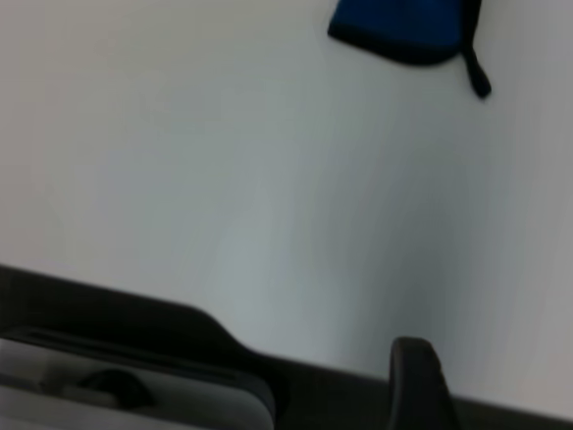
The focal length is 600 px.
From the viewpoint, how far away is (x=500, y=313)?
1.497 feet

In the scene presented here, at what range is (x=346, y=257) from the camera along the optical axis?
17.91 inches

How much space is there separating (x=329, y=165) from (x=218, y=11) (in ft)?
0.46

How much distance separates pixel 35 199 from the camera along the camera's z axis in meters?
0.46

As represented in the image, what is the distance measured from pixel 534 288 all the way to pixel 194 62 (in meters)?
0.31

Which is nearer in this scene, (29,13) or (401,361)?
(401,361)

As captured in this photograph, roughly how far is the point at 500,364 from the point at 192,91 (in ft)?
1.03

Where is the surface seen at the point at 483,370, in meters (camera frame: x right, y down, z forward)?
(0.150, 0.119, 0.458)

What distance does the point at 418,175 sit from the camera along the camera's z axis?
45.2cm

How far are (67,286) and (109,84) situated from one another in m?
0.16

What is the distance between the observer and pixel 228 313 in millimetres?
458

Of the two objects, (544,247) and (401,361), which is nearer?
(401,361)

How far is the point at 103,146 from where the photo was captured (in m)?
0.45

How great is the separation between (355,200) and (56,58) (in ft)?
0.81

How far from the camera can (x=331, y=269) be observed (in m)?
0.46

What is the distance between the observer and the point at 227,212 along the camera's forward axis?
0.45 meters

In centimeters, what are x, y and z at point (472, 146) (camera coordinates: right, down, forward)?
(14.0, -5.1, 45.0)

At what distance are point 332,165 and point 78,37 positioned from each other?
212 millimetres

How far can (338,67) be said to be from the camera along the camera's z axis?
1.472ft

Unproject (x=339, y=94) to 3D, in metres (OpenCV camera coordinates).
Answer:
(0.040, -0.091, 0.449)
